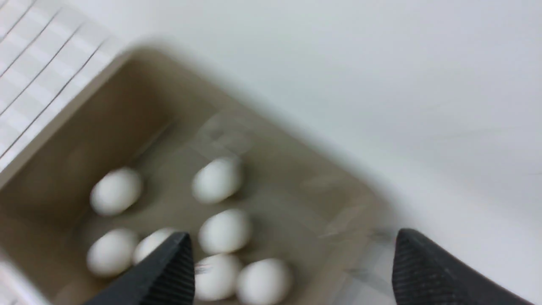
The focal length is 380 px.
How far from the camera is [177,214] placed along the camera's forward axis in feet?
1.182

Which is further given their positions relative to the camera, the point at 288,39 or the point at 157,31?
the point at 157,31

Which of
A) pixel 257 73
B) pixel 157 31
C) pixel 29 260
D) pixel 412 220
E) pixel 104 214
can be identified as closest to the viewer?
pixel 29 260

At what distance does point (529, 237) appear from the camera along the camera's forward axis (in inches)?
11.87

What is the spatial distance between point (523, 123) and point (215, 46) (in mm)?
302

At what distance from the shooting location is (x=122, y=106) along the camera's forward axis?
350 mm

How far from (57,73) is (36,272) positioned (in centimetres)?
26.2

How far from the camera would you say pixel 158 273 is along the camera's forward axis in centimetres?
9.1

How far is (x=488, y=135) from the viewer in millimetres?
331

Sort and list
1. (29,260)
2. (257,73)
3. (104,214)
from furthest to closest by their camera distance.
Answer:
(257,73), (104,214), (29,260)

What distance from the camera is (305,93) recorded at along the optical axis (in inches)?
14.73

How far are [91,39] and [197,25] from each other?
0.435 feet

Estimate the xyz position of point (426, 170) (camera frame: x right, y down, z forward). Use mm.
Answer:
(126, 9, 331)

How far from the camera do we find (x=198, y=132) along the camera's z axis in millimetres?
383

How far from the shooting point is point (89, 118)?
1.098 feet

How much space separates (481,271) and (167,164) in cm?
29.2

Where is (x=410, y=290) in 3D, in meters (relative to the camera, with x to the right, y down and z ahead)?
(0.036, 0.036, 0.105)

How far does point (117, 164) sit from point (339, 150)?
21.7 cm

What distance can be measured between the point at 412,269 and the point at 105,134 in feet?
1.056

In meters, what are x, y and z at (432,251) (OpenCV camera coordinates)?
(0.039, 0.024, 0.099)

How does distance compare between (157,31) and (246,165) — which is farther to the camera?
(157,31)

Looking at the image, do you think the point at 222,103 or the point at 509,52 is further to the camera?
the point at 509,52

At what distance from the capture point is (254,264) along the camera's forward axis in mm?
308
